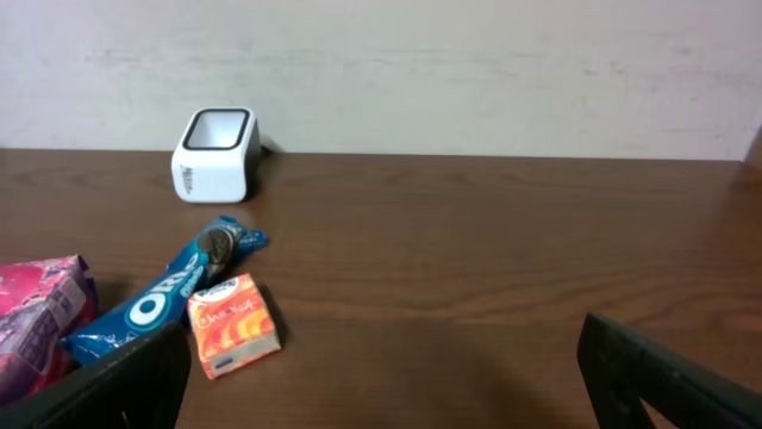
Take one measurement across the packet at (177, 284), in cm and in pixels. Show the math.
Actual size: about 17.2 cm
Edges: (78, 362), (247, 230)
Apparent size = sqrt((247 - 78)^2 + (362 - 230)^2) = 214 px
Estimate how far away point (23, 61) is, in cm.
55.8
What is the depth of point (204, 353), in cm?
25.5
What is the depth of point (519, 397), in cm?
25.7
